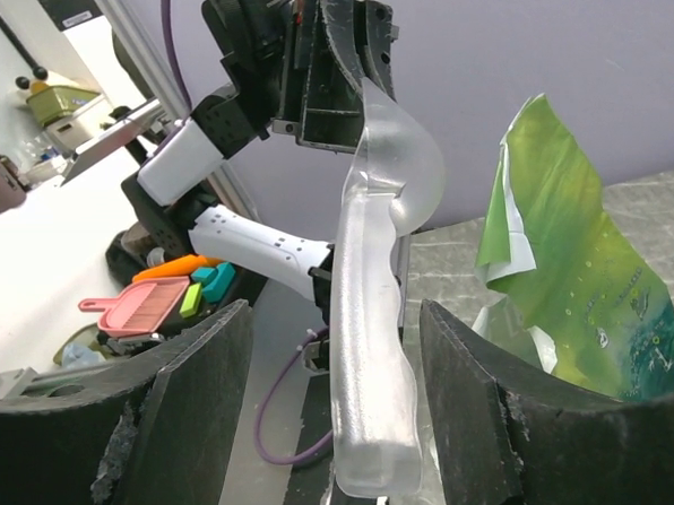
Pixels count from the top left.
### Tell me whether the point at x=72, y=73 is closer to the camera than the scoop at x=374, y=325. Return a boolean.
False

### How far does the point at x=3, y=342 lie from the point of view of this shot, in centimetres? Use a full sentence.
The camera is separated from the point at x=3, y=342 by 199.0 centimetres.

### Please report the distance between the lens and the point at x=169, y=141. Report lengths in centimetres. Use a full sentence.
The z-distance from the camera to the point at x=169, y=141 is 48.6 centimetres.

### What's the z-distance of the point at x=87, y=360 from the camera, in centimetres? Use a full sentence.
The camera sees the point at x=87, y=360 at a depth of 200.6 centimetres.

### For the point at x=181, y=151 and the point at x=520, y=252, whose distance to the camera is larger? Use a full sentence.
Of the point at x=181, y=151 and the point at x=520, y=252, the camera is farther from the point at x=181, y=151.

